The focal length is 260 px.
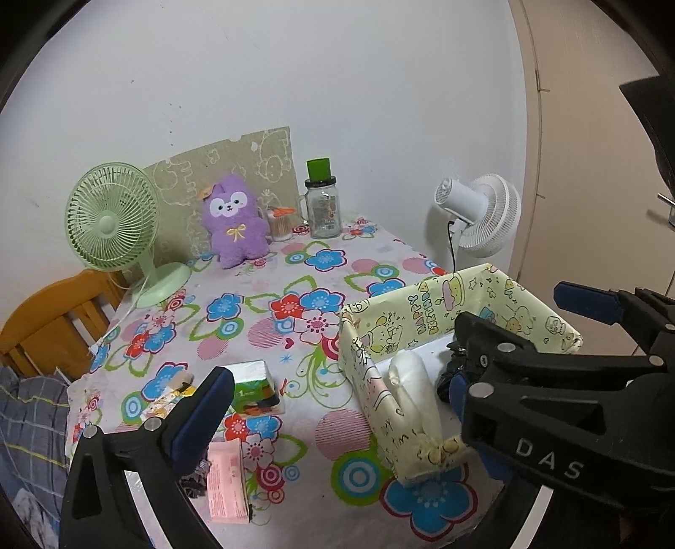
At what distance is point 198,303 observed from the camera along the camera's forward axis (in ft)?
1.489

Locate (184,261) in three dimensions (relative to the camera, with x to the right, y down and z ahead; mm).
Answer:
(-440, -96, 634)

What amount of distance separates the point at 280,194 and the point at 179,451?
688 mm

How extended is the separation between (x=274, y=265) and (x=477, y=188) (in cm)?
69.7

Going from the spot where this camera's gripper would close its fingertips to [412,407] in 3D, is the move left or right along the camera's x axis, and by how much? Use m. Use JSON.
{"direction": "right", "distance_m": 0.054}

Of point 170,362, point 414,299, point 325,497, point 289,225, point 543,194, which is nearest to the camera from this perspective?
point 325,497

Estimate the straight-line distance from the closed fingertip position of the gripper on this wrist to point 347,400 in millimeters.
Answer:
162

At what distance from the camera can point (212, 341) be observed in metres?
0.363

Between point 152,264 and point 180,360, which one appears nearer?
point 180,360

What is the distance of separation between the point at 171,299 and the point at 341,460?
47.9cm

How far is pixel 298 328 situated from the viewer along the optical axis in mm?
372

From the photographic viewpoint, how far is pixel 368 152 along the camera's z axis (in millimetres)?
682

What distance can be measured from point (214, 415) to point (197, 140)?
2.186ft

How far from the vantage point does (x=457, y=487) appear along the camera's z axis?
17.1cm

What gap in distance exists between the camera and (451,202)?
27.14 inches

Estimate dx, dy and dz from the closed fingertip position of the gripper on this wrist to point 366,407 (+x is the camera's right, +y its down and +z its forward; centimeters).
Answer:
(2.3, 6.4, 8.2)

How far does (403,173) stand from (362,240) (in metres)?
0.352

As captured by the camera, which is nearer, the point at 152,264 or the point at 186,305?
the point at 186,305

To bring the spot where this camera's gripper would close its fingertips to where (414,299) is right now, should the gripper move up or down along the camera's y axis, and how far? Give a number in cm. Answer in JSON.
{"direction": "up", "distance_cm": 3.0}

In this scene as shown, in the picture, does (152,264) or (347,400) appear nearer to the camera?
(347,400)

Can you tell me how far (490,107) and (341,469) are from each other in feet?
3.954

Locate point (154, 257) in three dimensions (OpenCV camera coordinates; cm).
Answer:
(-52.0, -10.6, 58.7)

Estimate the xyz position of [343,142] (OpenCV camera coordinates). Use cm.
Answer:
(0.8, -42.8, 64.1)

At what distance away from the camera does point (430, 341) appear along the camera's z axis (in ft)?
0.988

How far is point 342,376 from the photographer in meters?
0.297

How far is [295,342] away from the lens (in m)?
0.350

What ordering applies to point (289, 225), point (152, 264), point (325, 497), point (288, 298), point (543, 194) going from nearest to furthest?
point (325, 497) < point (288, 298) < point (152, 264) < point (289, 225) < point (543, 194)
